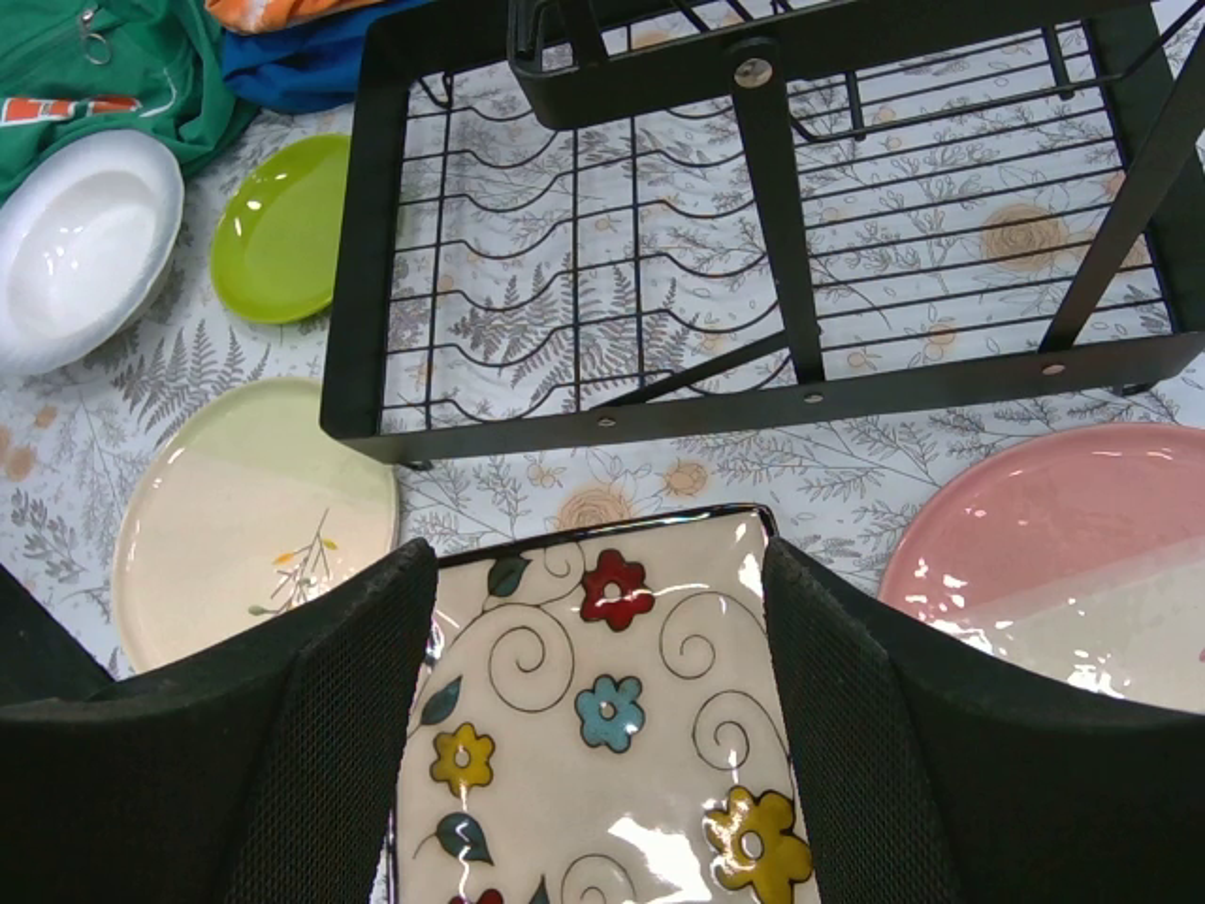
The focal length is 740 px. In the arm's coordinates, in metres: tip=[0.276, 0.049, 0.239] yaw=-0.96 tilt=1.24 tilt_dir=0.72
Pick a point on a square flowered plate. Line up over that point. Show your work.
Square flowered plate: pixel (595, 752)
Going straight down, the gripper lands at: (739, 653)
Gap right in the picture ≈ -0.071 m
Gap up in the picture ≈ -0.043 m
Picture right, in the arm's axes = (cos(yaw), sin(yaw)) = (cos(-0.96), sin(-0.96)) = (0.574, -0.819)
Picture up, in the arm's axes = (-sin(yaw), cos(yaw)) = (0.819, 0.574)
Move = gap right × picture right + gap up × picture up = -0.071 × (0.574, -0.819) + (-0.043) × (0.819, 0.574) = (-0.076, 0.033) m
Goal = tip + move = (0.276, 0.049) + (-0.076, 0.033) = (0.200, 0.082) m
Length of the move = √((-0.076)² + 0.033²) = 0.083 m
Lined up before moving (within 0.02 m)? 0.083 ≥ 0.02, so no
